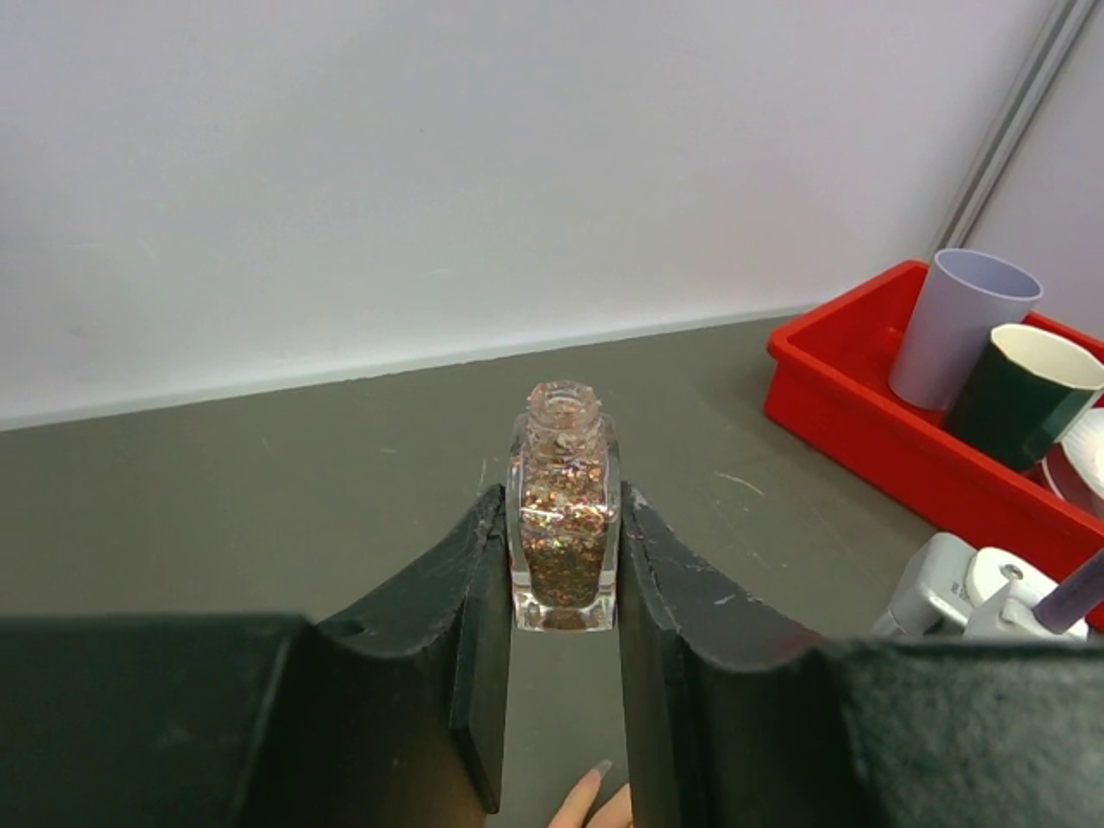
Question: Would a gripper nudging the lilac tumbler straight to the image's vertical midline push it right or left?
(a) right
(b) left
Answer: (b) left

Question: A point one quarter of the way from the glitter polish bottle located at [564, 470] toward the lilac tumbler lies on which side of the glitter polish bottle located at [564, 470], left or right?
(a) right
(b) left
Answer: (a) right

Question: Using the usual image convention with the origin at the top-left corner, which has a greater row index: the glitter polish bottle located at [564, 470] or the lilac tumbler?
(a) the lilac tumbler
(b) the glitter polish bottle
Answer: (b) the glitter polish bottle

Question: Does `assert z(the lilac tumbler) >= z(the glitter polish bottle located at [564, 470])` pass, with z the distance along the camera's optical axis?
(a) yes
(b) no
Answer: (a) yes

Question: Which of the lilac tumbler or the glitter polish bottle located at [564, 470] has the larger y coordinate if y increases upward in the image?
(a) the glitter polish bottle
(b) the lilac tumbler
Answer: (b) the lilac tumbler

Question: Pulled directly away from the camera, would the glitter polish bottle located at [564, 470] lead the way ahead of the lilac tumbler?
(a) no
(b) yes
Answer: (a) no

